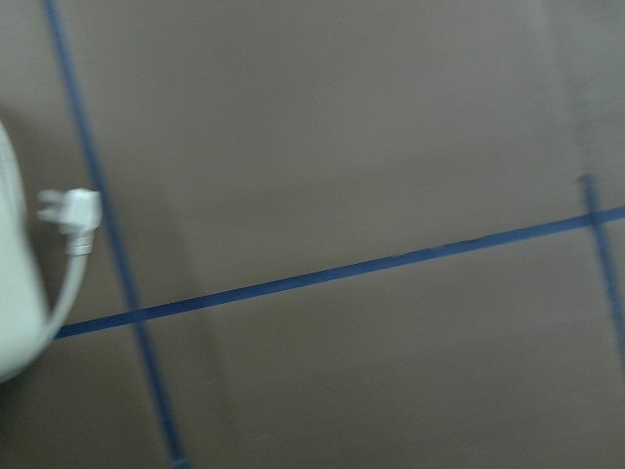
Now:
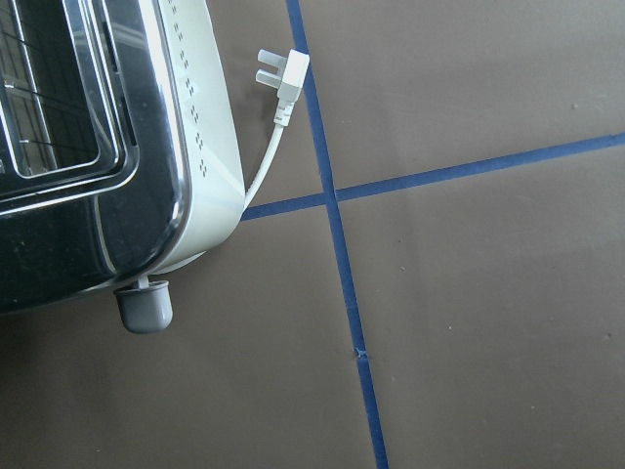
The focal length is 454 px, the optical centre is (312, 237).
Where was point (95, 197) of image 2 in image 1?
out of view
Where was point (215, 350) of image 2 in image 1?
out of view
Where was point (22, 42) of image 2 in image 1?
out of view
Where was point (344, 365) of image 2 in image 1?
out of view
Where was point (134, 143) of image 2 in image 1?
out of view
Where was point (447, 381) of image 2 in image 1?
out of view
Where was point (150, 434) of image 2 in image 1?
out of view
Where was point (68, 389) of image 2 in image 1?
out of view
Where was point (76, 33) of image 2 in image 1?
out of view
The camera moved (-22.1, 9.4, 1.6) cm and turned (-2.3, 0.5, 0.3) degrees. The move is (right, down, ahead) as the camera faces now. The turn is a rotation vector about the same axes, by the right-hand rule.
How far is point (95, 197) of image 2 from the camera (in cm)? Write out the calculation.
Match in image 1: out of view, so can't triangulate
Estimated depth ~ 18.9 cm
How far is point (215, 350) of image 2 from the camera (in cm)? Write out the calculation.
Match in image 1: out of view, so can't triangulate
Estimated depth ~ 37.8 cm
